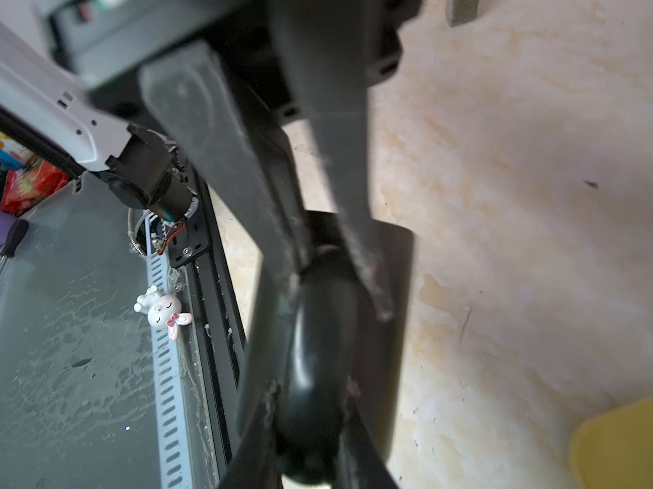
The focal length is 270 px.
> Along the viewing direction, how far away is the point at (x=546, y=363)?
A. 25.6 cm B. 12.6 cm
A
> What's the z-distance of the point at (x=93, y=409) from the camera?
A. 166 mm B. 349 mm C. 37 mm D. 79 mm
B
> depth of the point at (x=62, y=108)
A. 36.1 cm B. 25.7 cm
B
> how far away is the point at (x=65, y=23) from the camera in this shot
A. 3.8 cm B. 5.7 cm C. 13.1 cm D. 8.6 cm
B
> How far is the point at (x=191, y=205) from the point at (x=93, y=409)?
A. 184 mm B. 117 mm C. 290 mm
C
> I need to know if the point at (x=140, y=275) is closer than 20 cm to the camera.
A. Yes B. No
B
